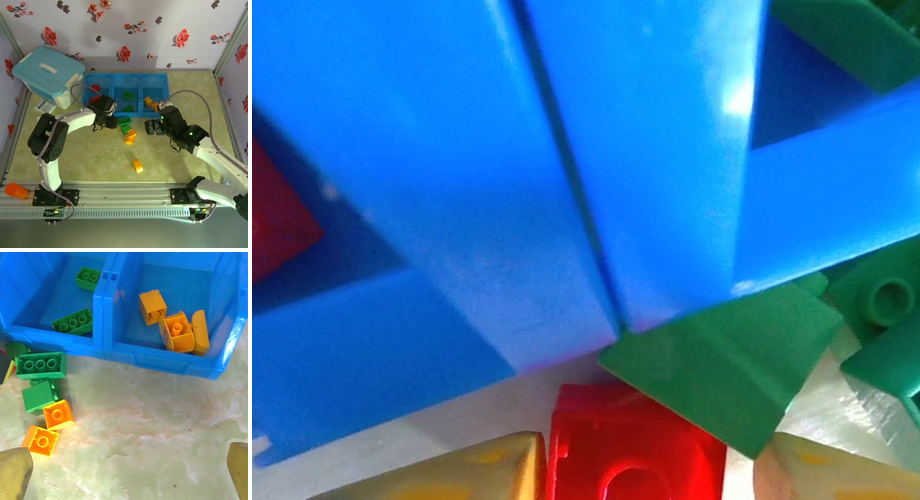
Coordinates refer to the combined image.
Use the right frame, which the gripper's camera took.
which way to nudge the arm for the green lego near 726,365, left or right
right

